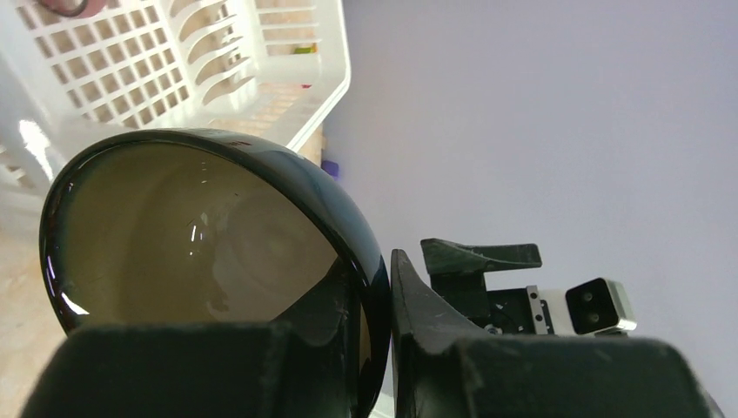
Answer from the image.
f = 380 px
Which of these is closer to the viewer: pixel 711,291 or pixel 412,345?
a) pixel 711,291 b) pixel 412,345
b) pixel 412,345
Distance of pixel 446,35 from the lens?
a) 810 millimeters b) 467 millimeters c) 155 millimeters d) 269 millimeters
a) 810 millimeters
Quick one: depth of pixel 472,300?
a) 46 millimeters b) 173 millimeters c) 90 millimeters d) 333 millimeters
d) 333 millimeters
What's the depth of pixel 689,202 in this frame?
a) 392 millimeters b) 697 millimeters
b) 697 millimeters
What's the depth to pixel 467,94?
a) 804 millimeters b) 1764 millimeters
a) 804 millimeters
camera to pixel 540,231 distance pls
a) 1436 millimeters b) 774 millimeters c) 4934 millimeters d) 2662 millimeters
b) 774 millimeters
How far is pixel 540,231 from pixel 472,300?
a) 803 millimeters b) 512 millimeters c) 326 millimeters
b) 512 millimeters
